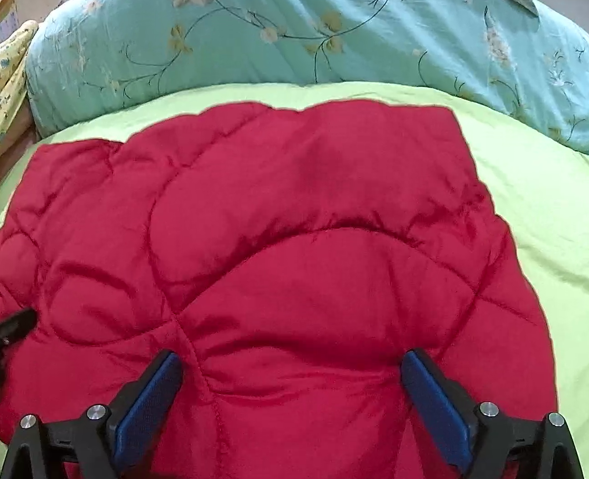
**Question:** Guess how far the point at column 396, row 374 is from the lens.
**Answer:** 0.101 meters

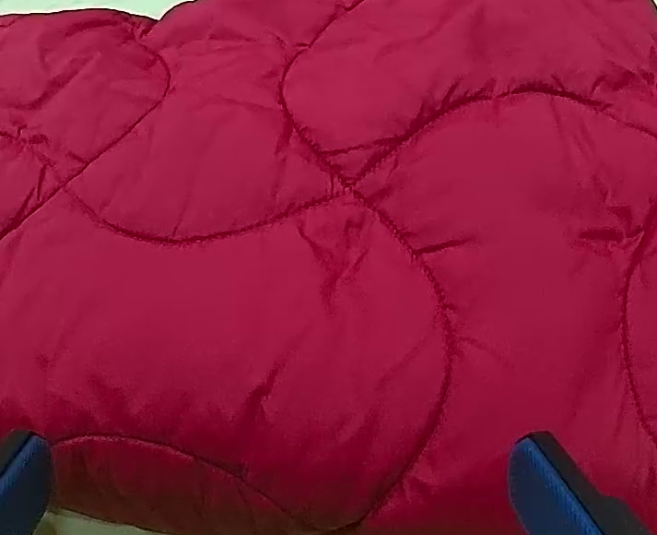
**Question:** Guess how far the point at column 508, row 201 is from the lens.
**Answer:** 0.194 meters

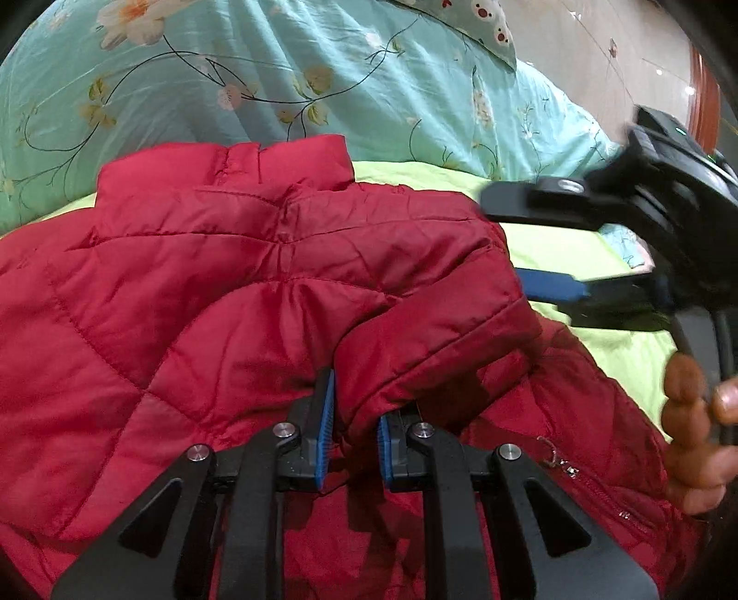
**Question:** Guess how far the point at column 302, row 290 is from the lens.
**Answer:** 0.123 meters

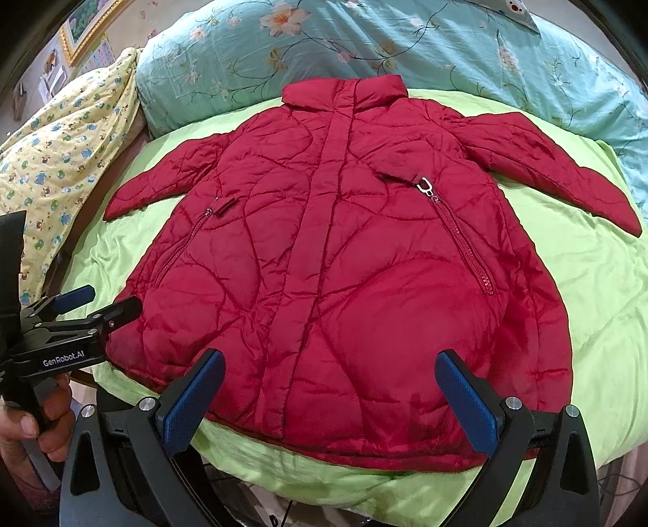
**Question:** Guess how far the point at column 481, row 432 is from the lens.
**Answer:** 0.062 meters

